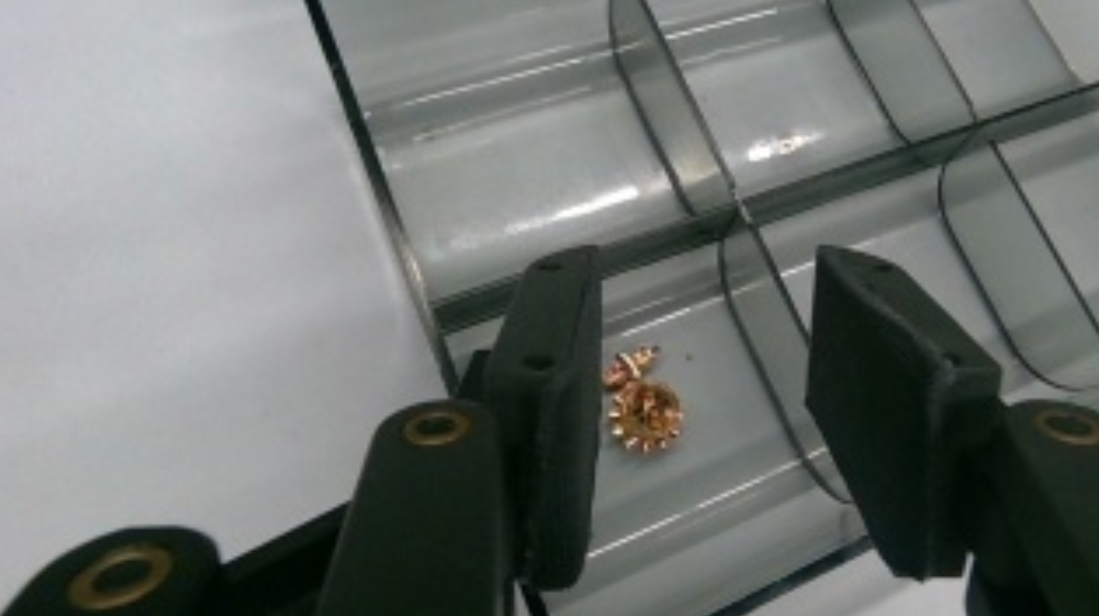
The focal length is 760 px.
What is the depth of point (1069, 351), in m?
0.163
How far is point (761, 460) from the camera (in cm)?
15.4
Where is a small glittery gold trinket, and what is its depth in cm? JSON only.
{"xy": [645, 418], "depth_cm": 14.9}
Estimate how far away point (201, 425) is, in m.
0.137
